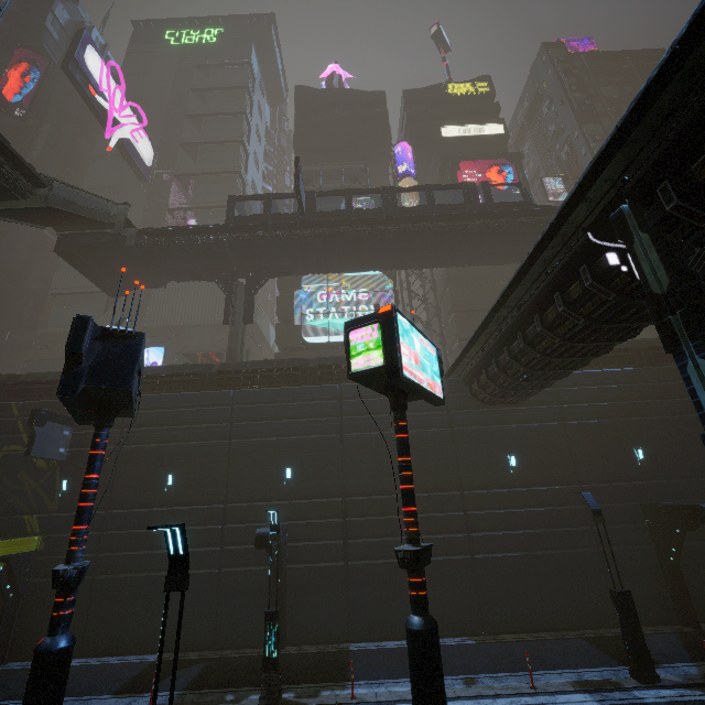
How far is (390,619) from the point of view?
15961 millimetres

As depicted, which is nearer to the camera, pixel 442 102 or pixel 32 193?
pixel 32 193

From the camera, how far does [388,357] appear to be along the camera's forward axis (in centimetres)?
650

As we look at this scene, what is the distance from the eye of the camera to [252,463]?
18.7 meters

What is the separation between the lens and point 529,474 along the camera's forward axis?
1819 centimetres

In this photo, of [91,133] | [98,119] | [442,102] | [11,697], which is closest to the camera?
[11,697]

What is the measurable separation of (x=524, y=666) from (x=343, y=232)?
965 inches

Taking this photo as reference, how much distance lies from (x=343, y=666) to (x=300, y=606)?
138 inches

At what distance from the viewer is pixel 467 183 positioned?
86.5ft

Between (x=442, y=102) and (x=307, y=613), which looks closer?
(x=307, y=613)

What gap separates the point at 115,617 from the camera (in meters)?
16.2

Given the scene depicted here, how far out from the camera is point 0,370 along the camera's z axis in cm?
4138

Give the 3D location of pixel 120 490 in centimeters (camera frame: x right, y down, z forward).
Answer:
(-1202, 716, 1827)

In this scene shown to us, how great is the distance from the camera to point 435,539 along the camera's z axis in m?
17.0

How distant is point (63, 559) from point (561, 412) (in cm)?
2627

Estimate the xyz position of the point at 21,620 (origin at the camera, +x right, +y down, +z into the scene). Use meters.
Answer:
(-15.23, 12.34, 16.22)

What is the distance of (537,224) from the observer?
83.0 ft

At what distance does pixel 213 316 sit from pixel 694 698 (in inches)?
1612

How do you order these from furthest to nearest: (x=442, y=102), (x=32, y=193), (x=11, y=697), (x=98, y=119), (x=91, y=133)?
(x=91, y=133) → (x=442, y=102) → (x=98, y=119) → (x=32, y=193) → (x=11, y=697)

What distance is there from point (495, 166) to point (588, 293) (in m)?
35.5

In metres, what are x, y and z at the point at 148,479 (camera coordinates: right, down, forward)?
(-10.70, 6.66, 18.45)

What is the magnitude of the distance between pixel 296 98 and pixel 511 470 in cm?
5059

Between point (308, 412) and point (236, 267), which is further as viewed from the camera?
point (236, 267)
